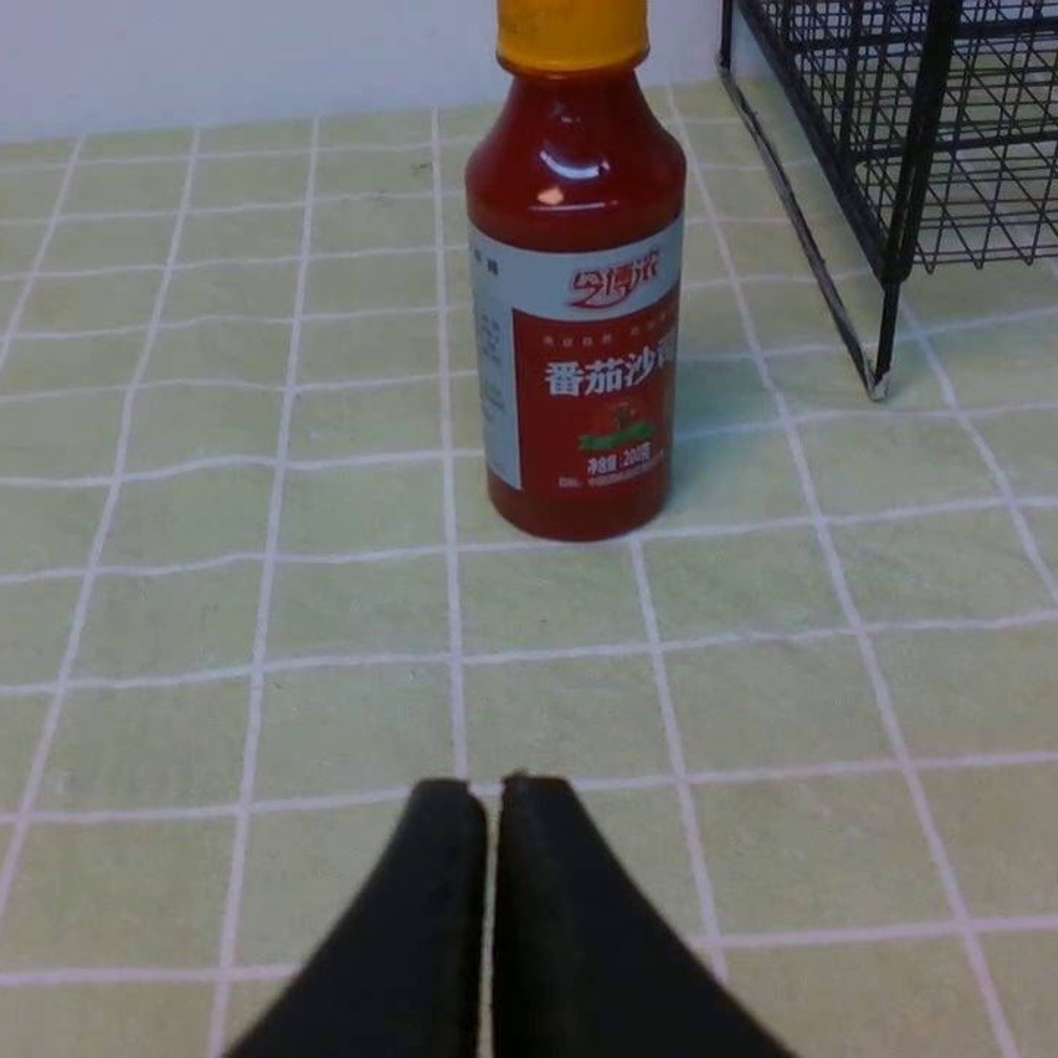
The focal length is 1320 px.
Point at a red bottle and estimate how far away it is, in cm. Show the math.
Position in the image: (576, 163)
Opposite edges: (472, 270), (681, 270)
Size in the image = 681 - 472 = 209 px
Physical size ≈ 4.9 cm
Depth = focal length · physical size / size in the image = 1320 · 4.9 / 209 = 30.9 cm
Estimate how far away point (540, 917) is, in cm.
9.0
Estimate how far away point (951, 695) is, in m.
0.304
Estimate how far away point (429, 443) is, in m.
0.386
